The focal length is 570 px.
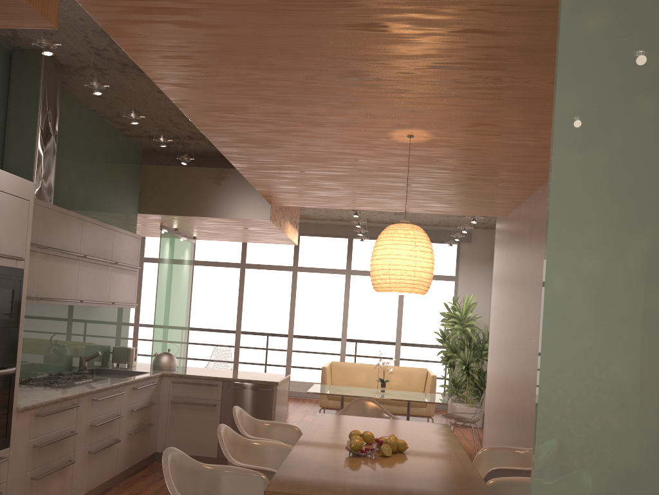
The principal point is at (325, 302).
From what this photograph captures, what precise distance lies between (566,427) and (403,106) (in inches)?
103

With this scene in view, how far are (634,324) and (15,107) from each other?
4526 mm

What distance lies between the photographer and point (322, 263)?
1081cm

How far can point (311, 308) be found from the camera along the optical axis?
10.8 meters

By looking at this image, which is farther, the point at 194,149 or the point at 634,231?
the point at 194,149

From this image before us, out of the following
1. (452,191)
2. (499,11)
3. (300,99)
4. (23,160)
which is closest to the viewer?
(499,11)

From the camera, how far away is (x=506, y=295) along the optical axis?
231 inches

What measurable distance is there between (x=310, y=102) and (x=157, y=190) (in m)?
3.82

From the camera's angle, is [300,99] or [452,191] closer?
[300,99]

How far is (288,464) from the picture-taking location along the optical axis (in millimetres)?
2916

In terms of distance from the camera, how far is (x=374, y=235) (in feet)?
35.1

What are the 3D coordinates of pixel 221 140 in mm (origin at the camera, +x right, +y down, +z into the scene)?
(-750, -1168, 4087)

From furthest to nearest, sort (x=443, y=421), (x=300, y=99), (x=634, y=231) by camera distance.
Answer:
(x=443, y=421) > (x=300, y=99) > (x=634, y=231)

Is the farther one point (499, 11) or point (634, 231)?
point (499, 11)

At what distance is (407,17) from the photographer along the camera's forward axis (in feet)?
7.44

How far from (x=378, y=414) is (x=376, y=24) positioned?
3556 millimetres

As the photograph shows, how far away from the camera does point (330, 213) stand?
999 centimetres

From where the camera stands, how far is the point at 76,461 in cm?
421

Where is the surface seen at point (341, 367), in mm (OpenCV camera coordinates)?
(267, 1072, 9483)

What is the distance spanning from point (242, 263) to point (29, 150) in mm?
6818

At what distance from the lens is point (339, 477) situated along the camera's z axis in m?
2.75

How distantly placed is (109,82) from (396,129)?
103 inches

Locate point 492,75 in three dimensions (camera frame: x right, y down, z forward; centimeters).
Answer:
(81, -109, 274)
